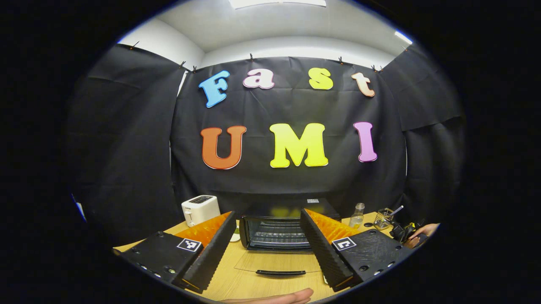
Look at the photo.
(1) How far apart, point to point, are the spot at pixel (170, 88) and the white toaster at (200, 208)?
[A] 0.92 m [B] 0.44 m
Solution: A
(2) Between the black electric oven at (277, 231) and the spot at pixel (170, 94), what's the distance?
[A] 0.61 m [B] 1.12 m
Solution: B
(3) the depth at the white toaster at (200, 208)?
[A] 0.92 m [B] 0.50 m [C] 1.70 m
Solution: B
